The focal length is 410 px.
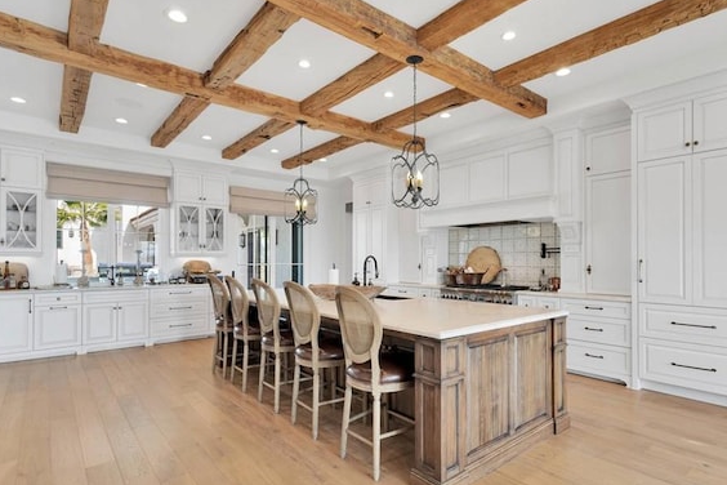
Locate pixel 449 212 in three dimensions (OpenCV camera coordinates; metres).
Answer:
(1.14, -0.40, 5.37)

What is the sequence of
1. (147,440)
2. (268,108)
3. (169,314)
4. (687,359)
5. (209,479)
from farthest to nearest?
(169,314)
(268,108)
(687,359)
(147,440)
(209,479)

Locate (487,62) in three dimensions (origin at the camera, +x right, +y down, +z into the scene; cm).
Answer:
(103, -148, 336)

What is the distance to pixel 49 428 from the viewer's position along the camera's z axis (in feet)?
9.53

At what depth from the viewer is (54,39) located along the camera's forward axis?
2943mm

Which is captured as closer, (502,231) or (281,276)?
(502,231)

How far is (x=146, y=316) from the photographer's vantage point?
5.66 m

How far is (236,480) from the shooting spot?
2213 millimetres

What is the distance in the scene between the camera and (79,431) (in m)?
2.86

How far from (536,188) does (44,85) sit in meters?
5.04

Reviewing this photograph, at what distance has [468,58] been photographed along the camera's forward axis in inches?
128

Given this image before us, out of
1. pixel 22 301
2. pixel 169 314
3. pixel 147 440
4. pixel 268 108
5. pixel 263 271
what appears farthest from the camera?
pixel 263 271

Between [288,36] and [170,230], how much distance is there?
411 centimetres

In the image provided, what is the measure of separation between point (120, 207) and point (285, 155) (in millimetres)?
2495

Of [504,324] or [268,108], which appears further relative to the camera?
[268,108]

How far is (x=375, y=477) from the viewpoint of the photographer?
219 cm

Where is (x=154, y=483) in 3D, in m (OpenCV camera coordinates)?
(-1.12, 1.28, 2.20)

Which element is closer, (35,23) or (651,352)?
(35,23)

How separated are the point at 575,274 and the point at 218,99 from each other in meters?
3.98

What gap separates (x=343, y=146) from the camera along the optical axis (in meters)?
5.59

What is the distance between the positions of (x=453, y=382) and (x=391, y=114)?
3.33 metres

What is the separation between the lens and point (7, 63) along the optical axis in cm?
352

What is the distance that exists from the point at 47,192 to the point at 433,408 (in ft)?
18.7
